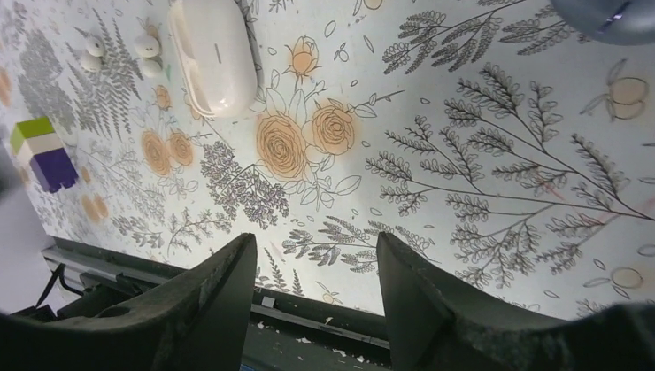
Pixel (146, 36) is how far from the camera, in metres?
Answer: 0.257 m.
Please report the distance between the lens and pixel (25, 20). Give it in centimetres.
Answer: 37.6 cm.
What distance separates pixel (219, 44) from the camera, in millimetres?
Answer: 201 mm.
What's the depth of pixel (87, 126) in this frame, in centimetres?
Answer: 37.9 cm.
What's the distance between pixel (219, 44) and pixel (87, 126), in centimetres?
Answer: 25.8 cm.
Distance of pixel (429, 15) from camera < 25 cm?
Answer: Yes.
